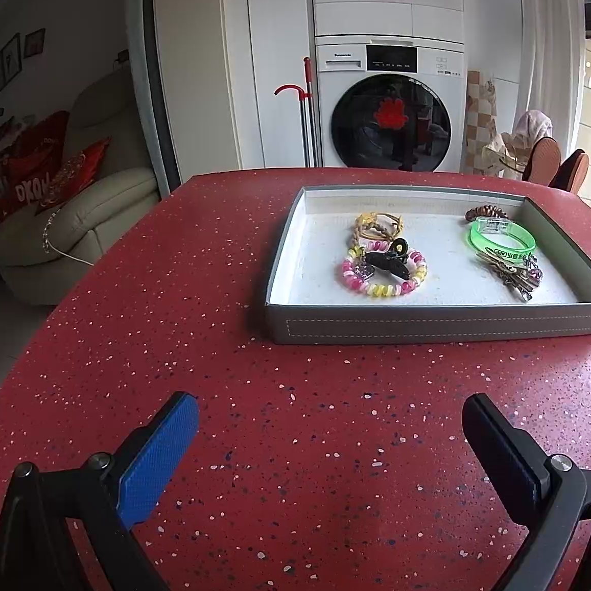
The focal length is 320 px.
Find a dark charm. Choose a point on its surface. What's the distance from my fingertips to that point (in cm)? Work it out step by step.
Where the fingertips would meet: at (328, 386), depth ≈ 13.1 cm
Dark charm: at (392, 261), depth ≈ 25.5 cm
Ahead = object depth − fingertip depth = 25.5 − 13.1 = 12.4 cm
Right of the fingertips ≈ 5.2 cm
Down from the fingertips ≈ -6.9 cm
Straight-line distance = √(ahead² + right² + down²) = √(12.4² + 5.2² + (-6.9)²) = 15.1 cm
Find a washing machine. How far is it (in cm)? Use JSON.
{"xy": [392, 98], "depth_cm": 103.1}
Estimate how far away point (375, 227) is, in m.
0.317
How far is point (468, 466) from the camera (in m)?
0.143
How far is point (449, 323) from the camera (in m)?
0.196
